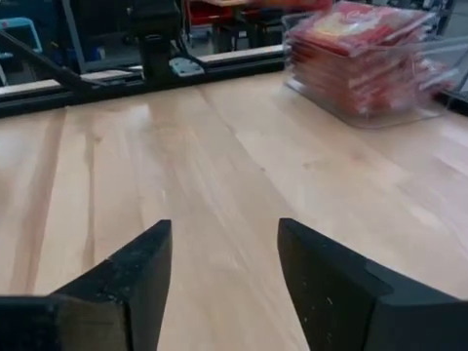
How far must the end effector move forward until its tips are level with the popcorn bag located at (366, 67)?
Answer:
309 millimetres.
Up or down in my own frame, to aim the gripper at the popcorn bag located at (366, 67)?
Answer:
Up.
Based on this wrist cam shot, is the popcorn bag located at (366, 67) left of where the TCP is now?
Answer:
No.
